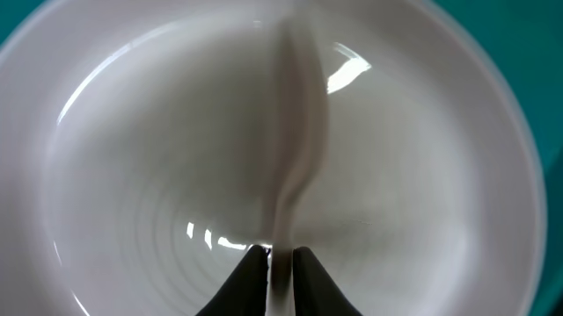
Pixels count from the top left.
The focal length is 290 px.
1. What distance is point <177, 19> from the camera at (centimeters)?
about 9.0 cm
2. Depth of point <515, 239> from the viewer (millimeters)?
about 100 mm
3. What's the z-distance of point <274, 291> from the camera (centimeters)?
about 9.6 cm
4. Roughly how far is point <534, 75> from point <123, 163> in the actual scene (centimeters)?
about 14.5 cm
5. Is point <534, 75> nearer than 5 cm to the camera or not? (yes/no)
no
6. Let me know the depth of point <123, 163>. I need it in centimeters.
about 10.1 cm
